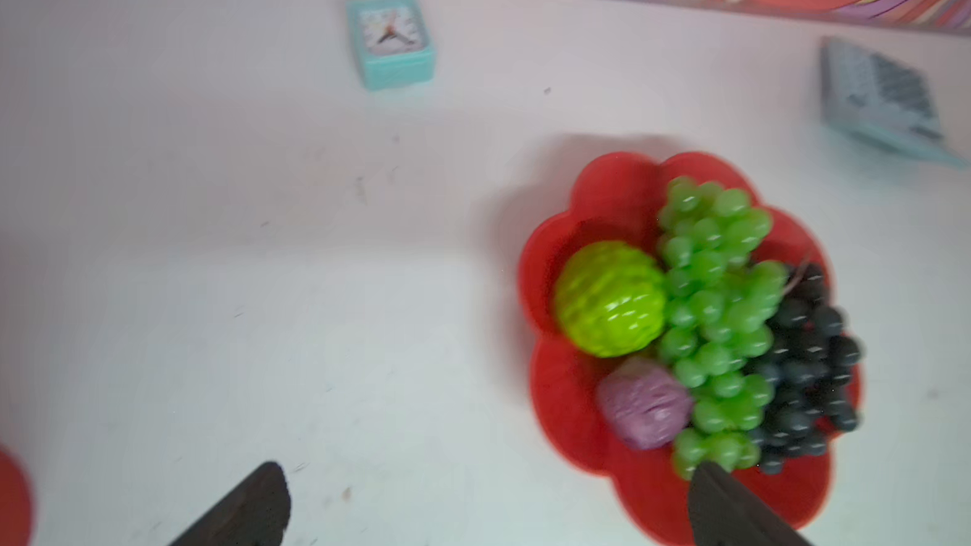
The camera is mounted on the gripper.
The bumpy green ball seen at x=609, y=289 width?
about 72 millimeters
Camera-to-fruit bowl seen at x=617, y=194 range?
about 328 millimeters
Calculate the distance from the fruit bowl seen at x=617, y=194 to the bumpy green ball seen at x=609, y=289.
about 91 millimeters
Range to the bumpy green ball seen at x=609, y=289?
about 270 millimeters
